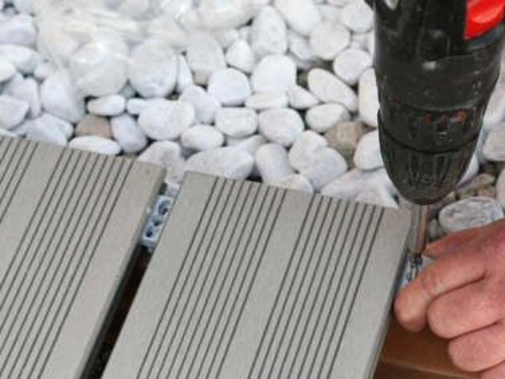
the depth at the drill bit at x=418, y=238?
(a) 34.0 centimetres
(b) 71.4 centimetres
b

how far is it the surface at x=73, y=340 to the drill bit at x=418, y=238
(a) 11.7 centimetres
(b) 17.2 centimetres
b

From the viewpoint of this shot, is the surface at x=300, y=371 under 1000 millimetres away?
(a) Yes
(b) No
a

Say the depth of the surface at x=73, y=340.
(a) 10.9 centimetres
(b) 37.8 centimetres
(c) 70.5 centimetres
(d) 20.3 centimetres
c

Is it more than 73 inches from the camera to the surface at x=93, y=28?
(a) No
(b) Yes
a

